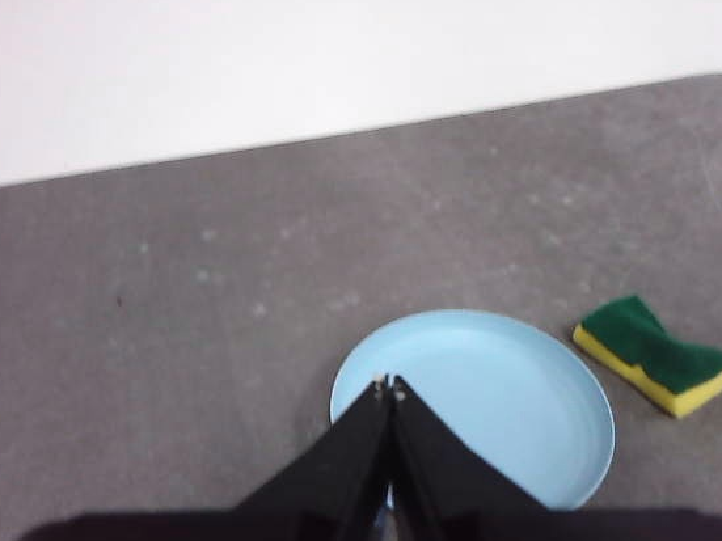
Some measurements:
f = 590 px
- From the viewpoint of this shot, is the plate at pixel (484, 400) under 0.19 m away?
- No.
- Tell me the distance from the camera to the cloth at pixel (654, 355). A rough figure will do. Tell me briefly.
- Maybe 0.46 m.
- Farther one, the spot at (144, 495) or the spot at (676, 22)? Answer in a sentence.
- It's the spot at (676, 22).
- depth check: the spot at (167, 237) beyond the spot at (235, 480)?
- Yes.
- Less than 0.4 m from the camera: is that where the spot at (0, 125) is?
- No.
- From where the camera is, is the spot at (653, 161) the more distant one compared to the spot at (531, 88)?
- No.
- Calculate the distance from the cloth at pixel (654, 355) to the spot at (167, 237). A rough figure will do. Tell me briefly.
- Roughly 0.49 m.
